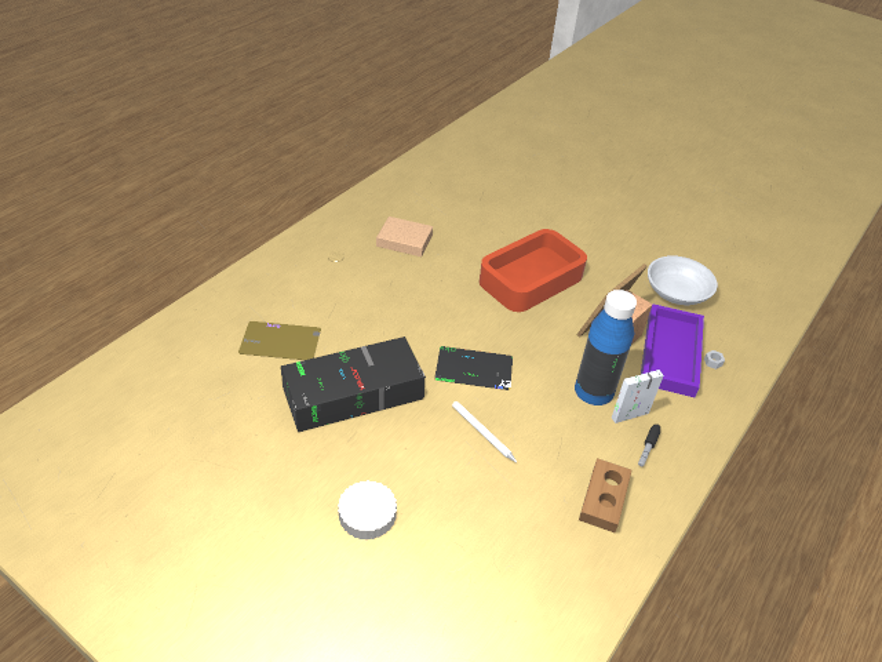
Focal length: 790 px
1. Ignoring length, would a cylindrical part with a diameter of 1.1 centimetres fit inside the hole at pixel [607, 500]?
Yes.
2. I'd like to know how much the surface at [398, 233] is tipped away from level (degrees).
1
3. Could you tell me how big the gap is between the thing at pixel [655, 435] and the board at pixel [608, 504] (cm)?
1.8
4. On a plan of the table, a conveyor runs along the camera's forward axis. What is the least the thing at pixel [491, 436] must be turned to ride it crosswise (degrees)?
50
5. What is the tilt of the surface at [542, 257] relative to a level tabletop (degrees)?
1
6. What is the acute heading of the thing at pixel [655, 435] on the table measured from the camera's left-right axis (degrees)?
62
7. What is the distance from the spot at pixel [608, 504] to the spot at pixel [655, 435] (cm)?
10.3
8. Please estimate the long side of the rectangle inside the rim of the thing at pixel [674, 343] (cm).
11.2
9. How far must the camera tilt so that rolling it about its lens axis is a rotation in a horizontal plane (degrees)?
45
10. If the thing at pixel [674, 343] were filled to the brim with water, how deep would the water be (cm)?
1.2
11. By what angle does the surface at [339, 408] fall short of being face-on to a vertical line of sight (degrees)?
90
